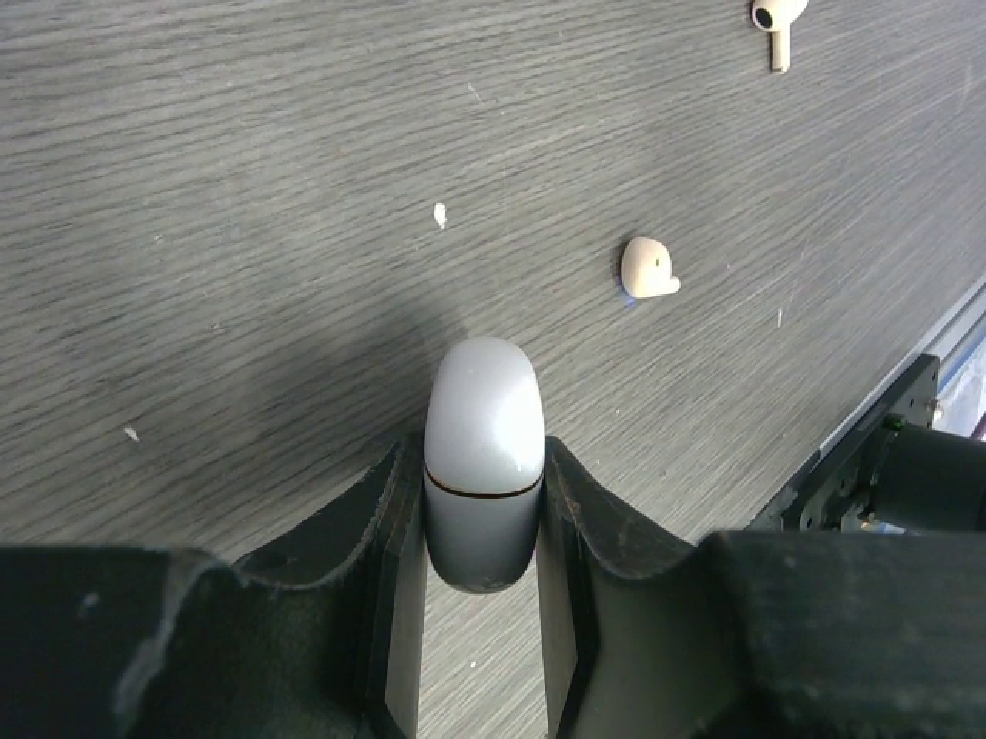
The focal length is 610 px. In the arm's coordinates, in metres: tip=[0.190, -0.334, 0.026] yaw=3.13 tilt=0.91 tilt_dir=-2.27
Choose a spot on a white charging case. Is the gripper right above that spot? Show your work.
White charging case: pixel (484, 447)
Going straight down, the gripper lands at: (447, 432)
Gap right in the image ~ -0.025 m (measured parallel to the ground, though from here the point appears right of the landing spot)
Gap up in the image ~ 0.014 m (measured parallel to the ground, though from here the point appears below the landing spot)
Image right, in the arm's axes = (cos(yaw), sin(yaw)) = (cos(3.13), sin(3.13)) = (-1.000, 0.012)
Image up, in the arm's axes = (-sin(yaw), cos(yaw)) = (-0.012, -1.000)
Move = gap right * image right + gap up * image up = -0.025 * (-1.000, 0.012) + 0.014 * (-0.012, -1.000) = (0.025, -0.014) m
New position = tip + move = (0.190, -0.334) + (0.025, -0.014) = (0.215, -0.348) m
Length of the move = sqrt(0.025**2 + (-0.014)**2) = 0.029 m
Lined up (within 0.02 m)? 0.029 >= 0.02, so no
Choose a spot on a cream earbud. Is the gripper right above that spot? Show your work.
Cream earbud: pixel (647, 267)
Going straight down, the gripper lands at: (447, 432)
Gap right in the image ~ 0.065 m
Gap up in the image ~ 0.042 m
Image right, in the arm's axes = (cos(yaw), sin(yaw)) = (cos(3.13), sin(3.13)) = (-1.000, 0.012)
Image up, in the arm's axes = (-sin(yaw), cos(yaw)) = (-0.012, -1.000)
Move = gap right * image right + gap up * image up = 0.065 * (-1.000, 0.012) + 0.042 * (-0.012, -1.000) = (-0.066, -0.041) m
New position = tip + move = (0.190, -0.334) + (-0.066, -0.041) = (0.124, -0.375) m
Length of the move = sqrt((-0.066)**2 + (-0.041)**2) = 0.078 m
Lined up (within 0.02 m)? 0.078 >= 0.02, so no
